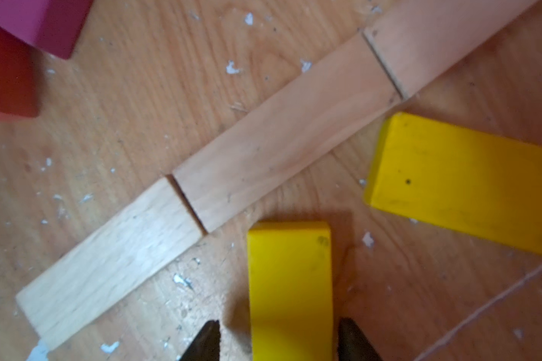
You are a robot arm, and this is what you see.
TCP correction for the magenta block @ (29,1) (m; use signs: + is right and down):
(-0.090, -0.103)
end-effector offset to the yellow block @ (290,301) (m; use signs: + is right and down and forward):
(0.003, -0.018, -0.001)
